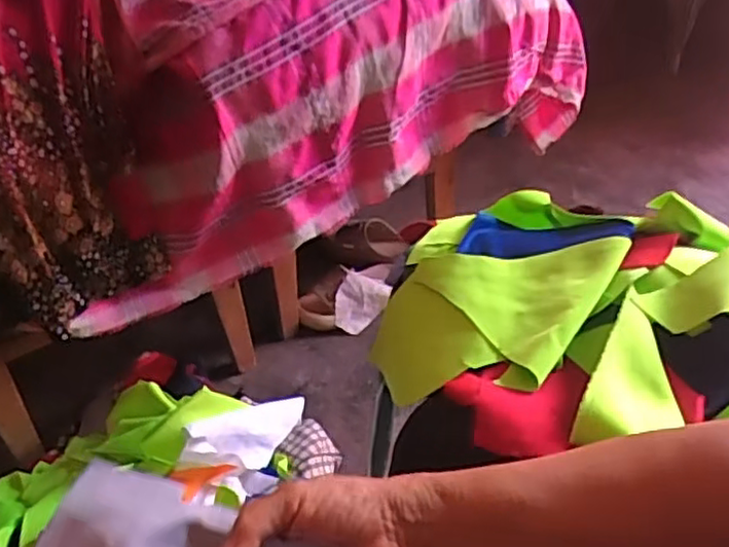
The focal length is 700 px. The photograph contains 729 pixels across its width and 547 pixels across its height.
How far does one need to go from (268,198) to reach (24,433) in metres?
0.493

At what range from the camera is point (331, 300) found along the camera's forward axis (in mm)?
1337

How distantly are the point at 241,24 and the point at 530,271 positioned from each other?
1.577 feet

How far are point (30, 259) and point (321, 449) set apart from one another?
47.0 centimetres

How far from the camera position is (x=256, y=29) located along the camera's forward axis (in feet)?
2.742

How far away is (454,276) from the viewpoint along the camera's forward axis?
606 mm

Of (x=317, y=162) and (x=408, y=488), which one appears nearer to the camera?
(x=408, y=488)

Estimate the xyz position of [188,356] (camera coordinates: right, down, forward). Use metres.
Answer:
(-0.337, 0.159, 1.331)

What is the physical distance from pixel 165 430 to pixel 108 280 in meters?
0.218

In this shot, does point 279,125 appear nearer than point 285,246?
Yes

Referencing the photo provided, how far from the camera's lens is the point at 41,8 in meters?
0.786

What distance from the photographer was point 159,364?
1042 mm

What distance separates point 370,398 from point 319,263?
1.383 feet

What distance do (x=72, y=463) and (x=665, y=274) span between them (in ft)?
2.766

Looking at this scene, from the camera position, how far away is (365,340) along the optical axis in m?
1.304

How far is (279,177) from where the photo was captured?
3.094 ft

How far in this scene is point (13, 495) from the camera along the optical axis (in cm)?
96.2

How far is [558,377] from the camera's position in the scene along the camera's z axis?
0.524 m

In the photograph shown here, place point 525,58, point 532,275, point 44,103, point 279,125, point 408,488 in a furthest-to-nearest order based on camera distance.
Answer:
point 525,58, point 279,125, point 44,103, point 532,275, point 408,488

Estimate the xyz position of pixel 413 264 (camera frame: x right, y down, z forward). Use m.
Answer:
(0.046, -0.008, 0.660)

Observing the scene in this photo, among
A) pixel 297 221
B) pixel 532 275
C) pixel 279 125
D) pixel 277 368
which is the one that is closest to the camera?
pixel 532 275

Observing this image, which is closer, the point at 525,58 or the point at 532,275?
the point at 532,275

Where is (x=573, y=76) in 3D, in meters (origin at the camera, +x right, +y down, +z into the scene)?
(0.376, -0.354, 1.275)
